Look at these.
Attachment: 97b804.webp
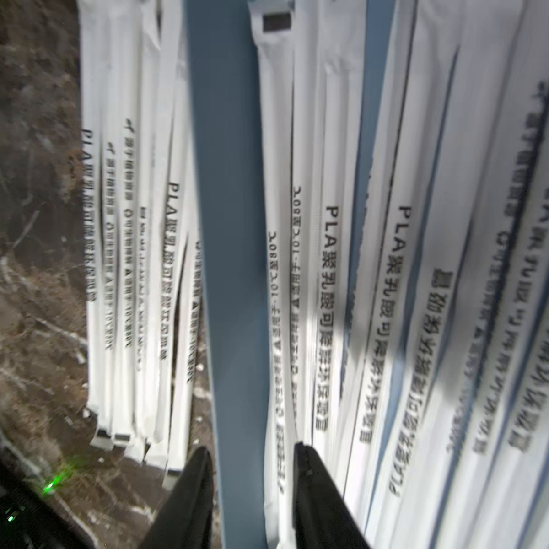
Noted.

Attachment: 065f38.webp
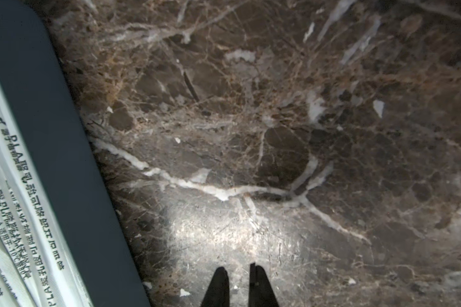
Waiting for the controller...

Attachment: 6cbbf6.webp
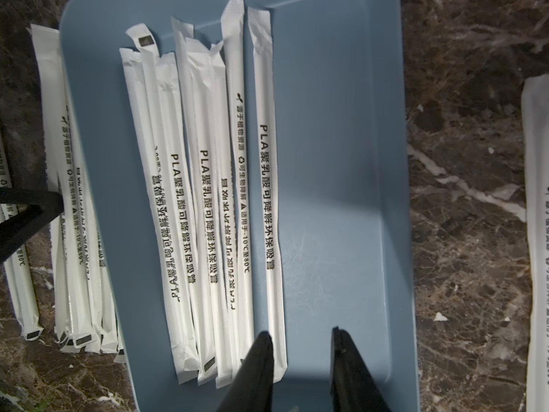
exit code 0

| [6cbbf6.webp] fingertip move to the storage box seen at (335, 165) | Right: 2.2 centimetres, up: 3.7 centimetres and forward: 8.6 centimetres |
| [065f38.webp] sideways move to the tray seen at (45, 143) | Left: 9.8 centimetres |
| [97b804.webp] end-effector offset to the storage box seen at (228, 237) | Left: 0.8 centimetres, up: 5.3 centimetres and forward: 4.0 centimetres |
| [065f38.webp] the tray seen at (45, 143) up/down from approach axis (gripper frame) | Up: 4.5 centimetres |
